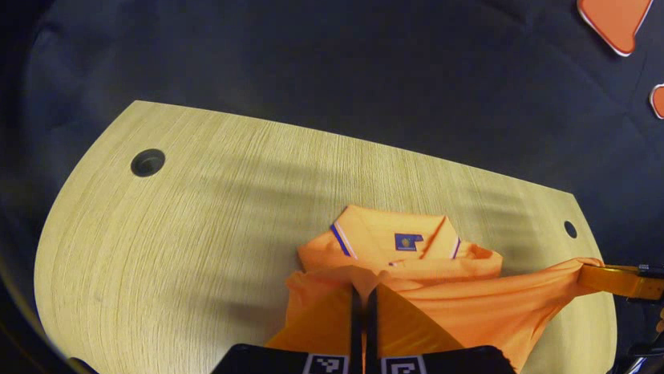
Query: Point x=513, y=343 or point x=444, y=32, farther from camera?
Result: point x=444, y=32
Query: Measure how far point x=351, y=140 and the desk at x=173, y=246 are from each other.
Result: 336 mm
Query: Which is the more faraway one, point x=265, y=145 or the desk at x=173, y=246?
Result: point x=265, y=145
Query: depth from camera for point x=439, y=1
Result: 200 mm
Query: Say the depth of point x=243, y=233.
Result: 290 mm
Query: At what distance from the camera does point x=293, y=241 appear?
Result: 297 mm
